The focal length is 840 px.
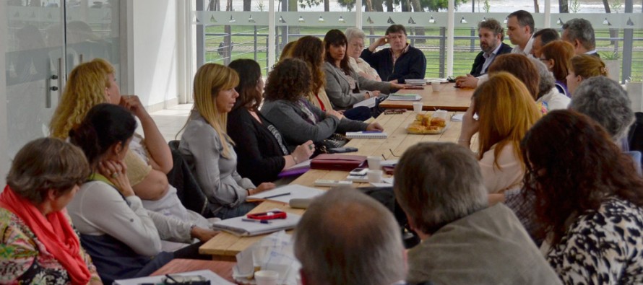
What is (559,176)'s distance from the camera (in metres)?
2.71

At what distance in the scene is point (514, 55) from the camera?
15.8 feet

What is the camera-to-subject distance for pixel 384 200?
3271 mm

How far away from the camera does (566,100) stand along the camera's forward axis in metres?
5.37

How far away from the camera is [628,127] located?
155 inches

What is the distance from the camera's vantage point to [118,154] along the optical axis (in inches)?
133

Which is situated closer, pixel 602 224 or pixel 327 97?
pixel 602 224

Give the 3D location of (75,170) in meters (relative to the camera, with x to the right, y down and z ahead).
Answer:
(-0.83, 0.09, 2.83)

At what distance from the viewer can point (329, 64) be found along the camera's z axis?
7688mm

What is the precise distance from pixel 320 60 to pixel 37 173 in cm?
413

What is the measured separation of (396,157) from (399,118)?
1743 mm

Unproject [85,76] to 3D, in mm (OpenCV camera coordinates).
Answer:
(-1128, -314, 4023)

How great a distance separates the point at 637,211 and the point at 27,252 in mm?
1967

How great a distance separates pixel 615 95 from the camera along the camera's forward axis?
393cm

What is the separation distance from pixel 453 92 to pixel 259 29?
17.2 ft

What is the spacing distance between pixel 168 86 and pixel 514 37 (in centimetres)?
538

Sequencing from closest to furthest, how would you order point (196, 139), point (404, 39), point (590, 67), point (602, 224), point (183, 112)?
1. point (602, 224)
2. point (196, 139)
3. point (590, 67)
4. point (404, 39)
5. point (183, 112)

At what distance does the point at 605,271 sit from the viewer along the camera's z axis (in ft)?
8.23

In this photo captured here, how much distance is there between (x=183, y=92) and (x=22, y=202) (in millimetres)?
10002

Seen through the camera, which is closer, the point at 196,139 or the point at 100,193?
the point at 100,193

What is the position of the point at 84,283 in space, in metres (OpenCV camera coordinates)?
(-0.85, 0.50, 3.00)

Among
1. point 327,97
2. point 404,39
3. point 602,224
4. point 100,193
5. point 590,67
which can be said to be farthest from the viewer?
point 404,39

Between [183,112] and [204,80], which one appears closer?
[204,80]
